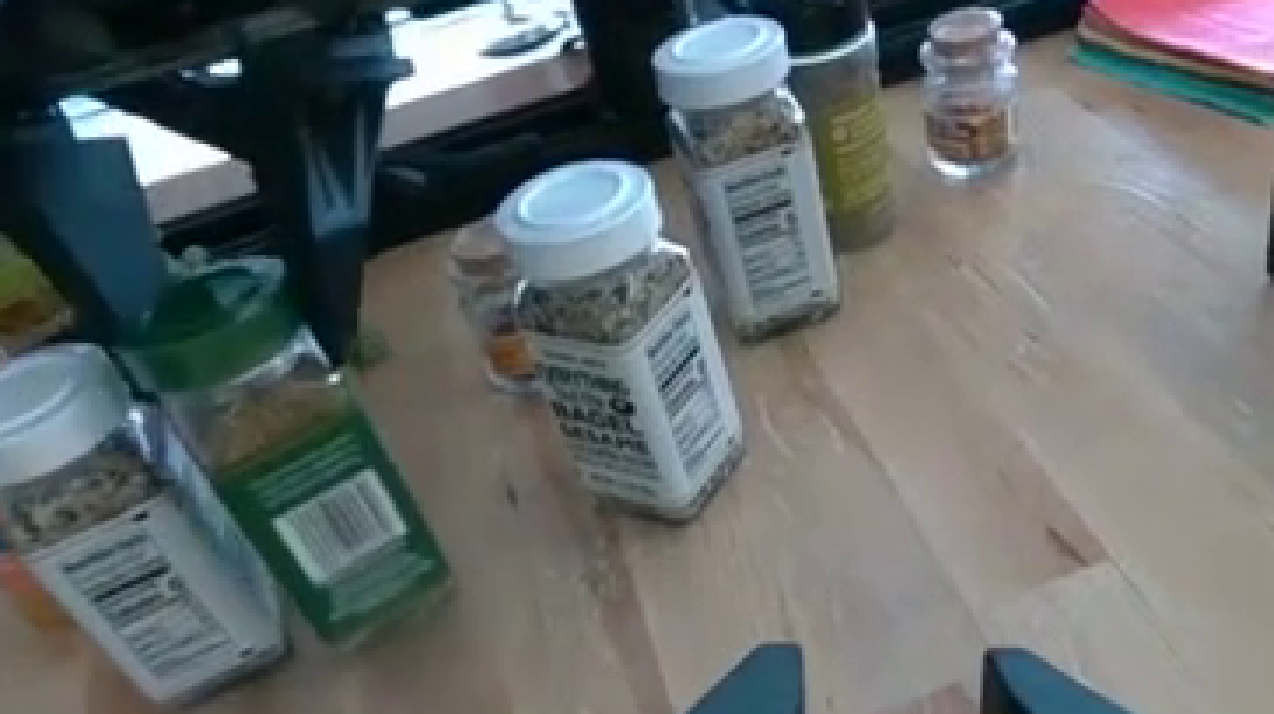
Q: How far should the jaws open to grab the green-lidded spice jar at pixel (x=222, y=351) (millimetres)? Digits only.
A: 42
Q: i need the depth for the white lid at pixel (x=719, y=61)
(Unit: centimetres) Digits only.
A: 36.8
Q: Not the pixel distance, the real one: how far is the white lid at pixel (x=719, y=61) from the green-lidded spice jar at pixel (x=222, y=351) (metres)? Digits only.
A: 0.183
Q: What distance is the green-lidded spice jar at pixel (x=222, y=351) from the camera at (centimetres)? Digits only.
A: 27.4
